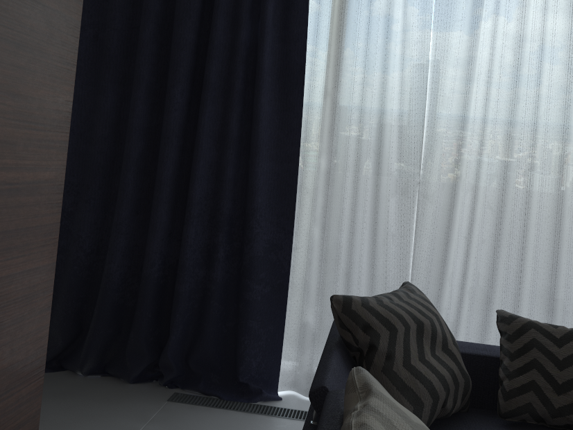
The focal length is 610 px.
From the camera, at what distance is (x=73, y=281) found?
321 centimetres

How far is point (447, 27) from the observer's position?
292 centimetres

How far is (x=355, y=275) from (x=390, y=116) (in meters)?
0.81

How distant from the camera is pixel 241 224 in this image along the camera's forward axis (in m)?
3.14

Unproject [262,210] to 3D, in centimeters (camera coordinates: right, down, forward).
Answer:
(-12, -2, 305)

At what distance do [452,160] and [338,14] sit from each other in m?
0.92

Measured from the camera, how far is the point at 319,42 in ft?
9.94

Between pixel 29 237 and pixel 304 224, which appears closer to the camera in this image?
pixel 29 237

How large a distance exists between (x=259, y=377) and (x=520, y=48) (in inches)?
80.9

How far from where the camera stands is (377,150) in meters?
2.98

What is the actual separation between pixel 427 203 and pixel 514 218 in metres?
0.42

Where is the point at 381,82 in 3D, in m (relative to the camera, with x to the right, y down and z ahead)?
(0.47, -0.65, 2.95)

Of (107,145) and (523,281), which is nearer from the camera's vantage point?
(523,281)

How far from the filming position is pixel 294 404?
10.1 feet

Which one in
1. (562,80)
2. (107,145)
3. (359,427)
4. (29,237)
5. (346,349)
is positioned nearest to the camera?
(359,427)

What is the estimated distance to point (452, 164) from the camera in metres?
2.94

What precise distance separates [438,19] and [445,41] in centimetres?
12

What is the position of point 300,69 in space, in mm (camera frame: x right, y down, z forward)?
(66, -724, 2989)

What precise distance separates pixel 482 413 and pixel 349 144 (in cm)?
138

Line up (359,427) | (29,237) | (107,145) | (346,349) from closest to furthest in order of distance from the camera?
1. (359,427)
2. (29,237)
3. (346,349)
4. (107,145)

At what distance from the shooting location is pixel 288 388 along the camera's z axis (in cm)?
322

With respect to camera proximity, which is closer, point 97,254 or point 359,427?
point 359,427

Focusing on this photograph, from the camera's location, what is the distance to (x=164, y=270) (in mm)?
3182
